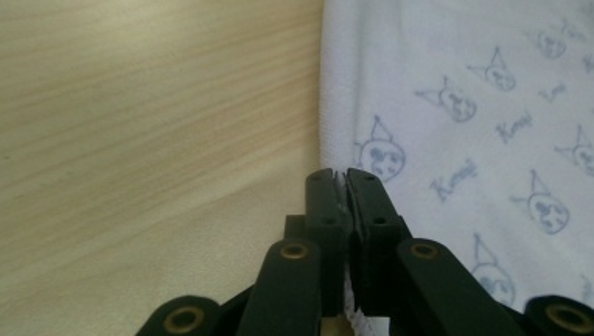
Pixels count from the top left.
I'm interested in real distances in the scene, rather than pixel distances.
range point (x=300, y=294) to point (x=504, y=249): 111 millimeters.
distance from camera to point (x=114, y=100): 123 millimeters.
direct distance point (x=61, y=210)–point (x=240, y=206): 52 millimeters.
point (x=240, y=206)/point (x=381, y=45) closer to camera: Point (x=240, y=206).
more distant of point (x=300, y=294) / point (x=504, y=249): Point (x=504, y=249).
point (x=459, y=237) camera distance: 125 millimeters.
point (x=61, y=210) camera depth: 100 millimeters.
